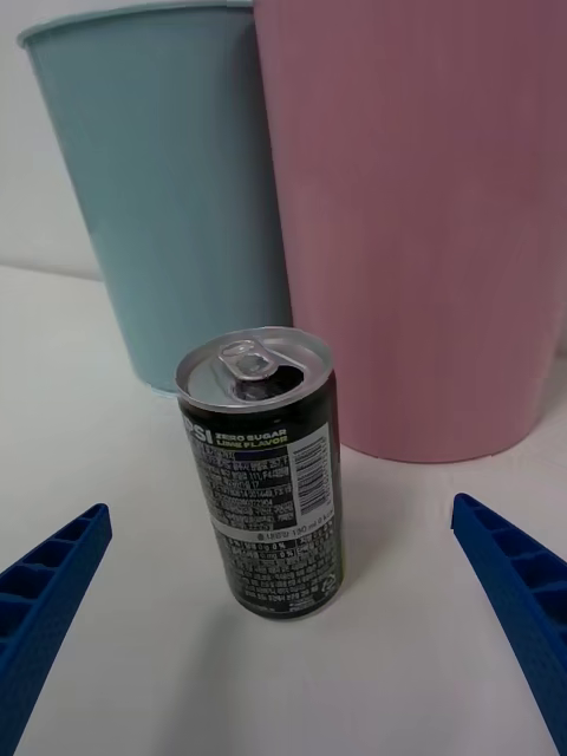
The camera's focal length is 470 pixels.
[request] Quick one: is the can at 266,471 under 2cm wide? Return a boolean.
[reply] false
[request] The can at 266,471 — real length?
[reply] About 11.2cm.
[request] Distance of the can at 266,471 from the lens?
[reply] That's 14.0cm.
